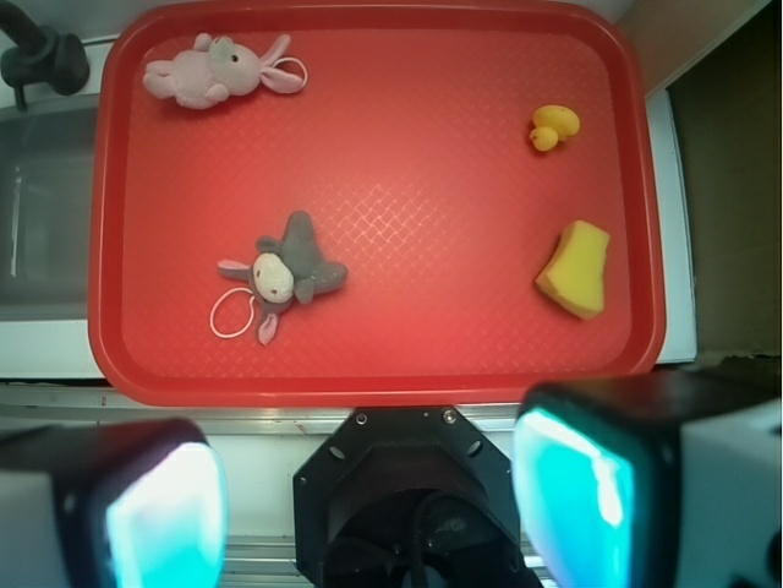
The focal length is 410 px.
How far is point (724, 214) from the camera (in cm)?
26.9
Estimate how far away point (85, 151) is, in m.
0.295
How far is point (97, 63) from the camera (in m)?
0.305
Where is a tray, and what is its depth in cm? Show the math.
Position in the image: (404, 374)
Edges: (94, 203), (655, 203)
Apparent size = 655 − 94 = 561 px
Physical size ≈ 40.1 cm
Distance = focal length × physical size ÷ apparent size = 410 × 40.1 ÷ 561 = 29.3 cm
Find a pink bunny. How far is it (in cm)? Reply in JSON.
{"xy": [211, 71], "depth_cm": 27.0}
